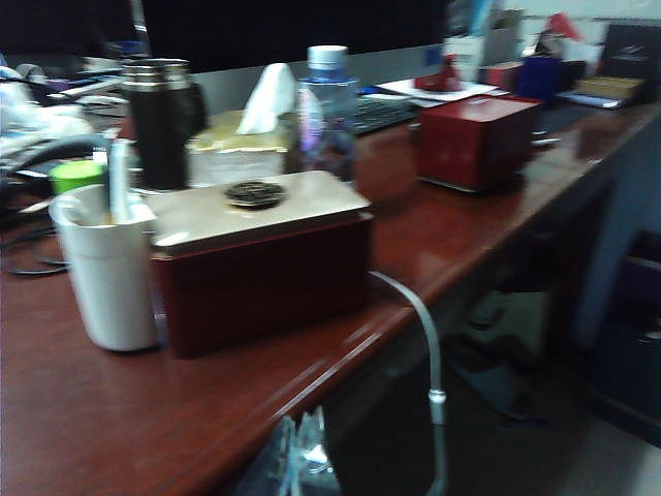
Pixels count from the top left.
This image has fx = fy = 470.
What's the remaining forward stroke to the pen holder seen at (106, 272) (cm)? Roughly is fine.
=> 18 centimeters in the pointing direction.
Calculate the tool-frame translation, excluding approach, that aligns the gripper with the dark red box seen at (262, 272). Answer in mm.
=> Move 46 millimeters left and 103 millimeters down.
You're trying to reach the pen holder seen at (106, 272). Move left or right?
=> For the pen holder seen at (106, 272), it's left.
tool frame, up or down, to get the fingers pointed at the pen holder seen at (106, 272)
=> Shift down.
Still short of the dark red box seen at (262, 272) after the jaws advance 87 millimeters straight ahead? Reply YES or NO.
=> YES
